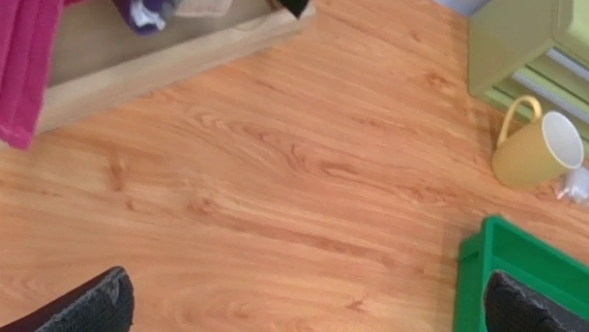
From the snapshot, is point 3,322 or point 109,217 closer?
point 3,322

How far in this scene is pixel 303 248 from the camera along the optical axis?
0.668m

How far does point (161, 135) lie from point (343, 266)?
240 millimetres

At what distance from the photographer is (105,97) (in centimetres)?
59.0

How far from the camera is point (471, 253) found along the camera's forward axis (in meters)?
0.752

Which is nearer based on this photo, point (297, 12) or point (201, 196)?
point (297, 12)

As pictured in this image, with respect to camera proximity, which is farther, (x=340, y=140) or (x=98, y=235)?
(x=340, y=140)

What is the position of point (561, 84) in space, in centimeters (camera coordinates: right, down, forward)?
(37.6, -11.4, 87.9)

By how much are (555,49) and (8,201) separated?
2.217 ft

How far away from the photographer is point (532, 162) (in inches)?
32.62

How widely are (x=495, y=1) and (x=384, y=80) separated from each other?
24.8 centimetres

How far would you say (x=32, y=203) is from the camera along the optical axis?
1.792 feet

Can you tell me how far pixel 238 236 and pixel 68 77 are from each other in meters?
0.223

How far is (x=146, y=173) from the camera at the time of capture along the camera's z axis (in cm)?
61.2

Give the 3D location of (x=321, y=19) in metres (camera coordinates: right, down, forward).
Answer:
(0.036, -0.188, 0.823)

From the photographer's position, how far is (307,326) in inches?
24.91

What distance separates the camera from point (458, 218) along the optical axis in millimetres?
809

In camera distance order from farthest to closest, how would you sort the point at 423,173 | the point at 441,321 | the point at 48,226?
the point at 423,173 → the point at 441,321 → the point at 48,226

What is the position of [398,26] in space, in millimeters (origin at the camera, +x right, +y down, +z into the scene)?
(149, -197, 902)

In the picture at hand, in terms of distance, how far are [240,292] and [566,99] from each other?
0.579m

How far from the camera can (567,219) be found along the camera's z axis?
0.928m

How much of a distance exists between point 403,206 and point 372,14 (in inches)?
11.26

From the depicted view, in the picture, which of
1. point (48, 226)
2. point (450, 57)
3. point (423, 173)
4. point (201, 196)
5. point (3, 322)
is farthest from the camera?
point (450, 57)
